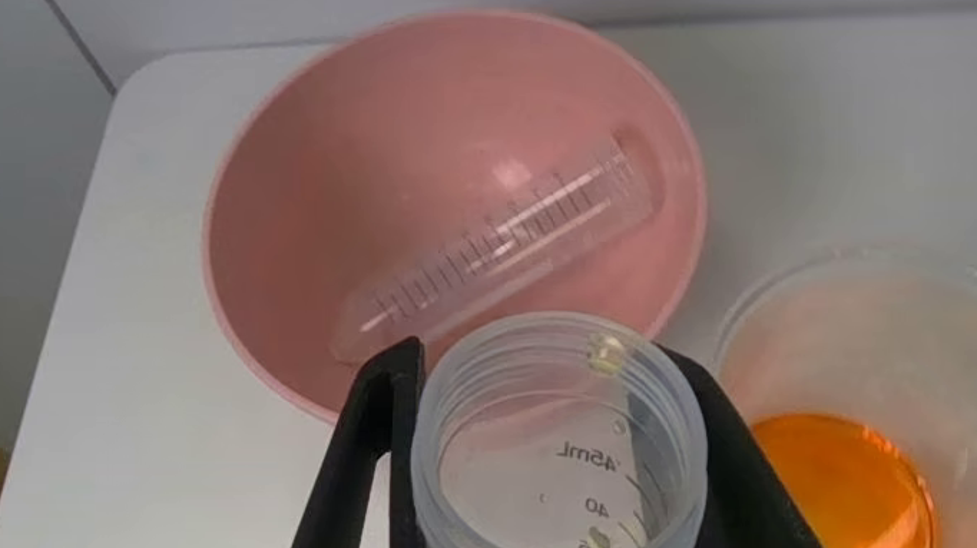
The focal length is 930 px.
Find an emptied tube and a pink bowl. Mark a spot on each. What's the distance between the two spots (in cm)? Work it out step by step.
Emptied tube: pixel (585, 203), depth ≈ 31.0 cm
Pink bowl: pixel (464, 96), depth ≈ 32.3 cm
Offset across the image ≈ 5.7 cm
Depth offset = 32.3 − 31.0 = 1.3 cm
Distance = √(offset across the image² + depth offset²) = √(5.7² + 1.3²) = 5.8 cm
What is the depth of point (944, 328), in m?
0.258
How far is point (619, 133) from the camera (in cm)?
29.6
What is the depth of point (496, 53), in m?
0.309
